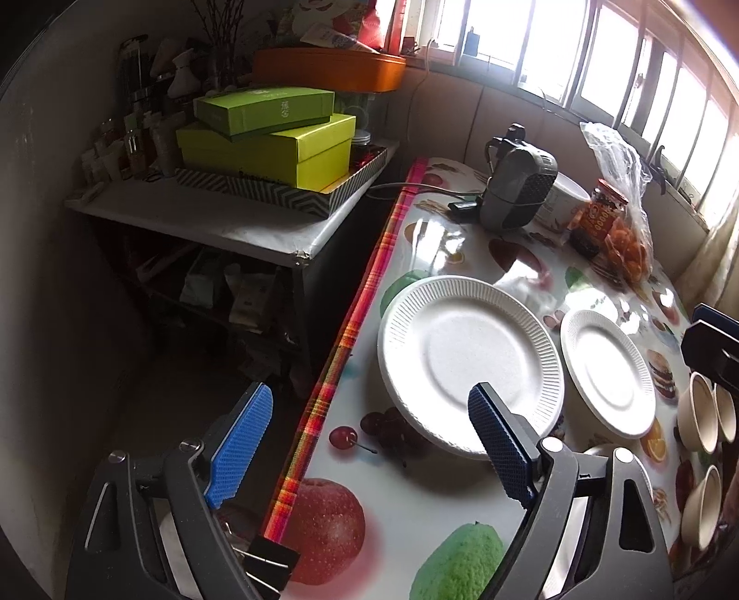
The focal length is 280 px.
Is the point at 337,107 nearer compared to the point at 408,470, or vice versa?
the point at 408,470

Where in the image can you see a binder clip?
(268,566)

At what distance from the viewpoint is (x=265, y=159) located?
0.313 metres

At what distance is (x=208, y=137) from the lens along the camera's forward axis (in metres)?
0.316

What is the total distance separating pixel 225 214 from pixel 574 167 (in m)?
0.745

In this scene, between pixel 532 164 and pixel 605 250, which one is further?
pixel 605 250

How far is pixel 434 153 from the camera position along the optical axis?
593 millimetres

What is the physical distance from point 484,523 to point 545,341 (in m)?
0.176

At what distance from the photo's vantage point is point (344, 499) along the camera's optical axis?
156mm

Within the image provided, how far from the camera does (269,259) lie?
311 mm

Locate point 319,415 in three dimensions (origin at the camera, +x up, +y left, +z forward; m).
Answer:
(-0.075, 0.035, 0.193)

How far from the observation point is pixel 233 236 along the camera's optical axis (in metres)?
0.310

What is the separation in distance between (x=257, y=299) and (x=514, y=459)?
51.9cm

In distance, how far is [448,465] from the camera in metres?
0.177

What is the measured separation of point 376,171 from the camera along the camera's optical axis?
0.449 metres

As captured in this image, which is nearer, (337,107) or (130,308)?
(337,107)

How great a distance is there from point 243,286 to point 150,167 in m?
0.348

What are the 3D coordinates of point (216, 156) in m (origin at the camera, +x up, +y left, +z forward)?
(0.230, 0.226, 0.337)
